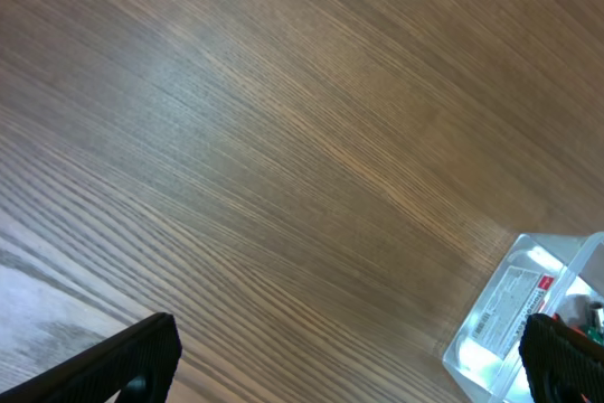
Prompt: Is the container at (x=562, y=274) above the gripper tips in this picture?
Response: Yes.

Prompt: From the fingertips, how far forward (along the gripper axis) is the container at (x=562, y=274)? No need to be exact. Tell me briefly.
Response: 6 inches in the pointing direction.

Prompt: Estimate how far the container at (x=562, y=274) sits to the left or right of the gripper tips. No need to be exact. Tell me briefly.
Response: Looks like 6 inches right.

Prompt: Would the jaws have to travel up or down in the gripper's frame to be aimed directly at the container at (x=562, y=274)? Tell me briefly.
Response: Move down.

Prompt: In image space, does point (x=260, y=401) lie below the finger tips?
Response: Yes.

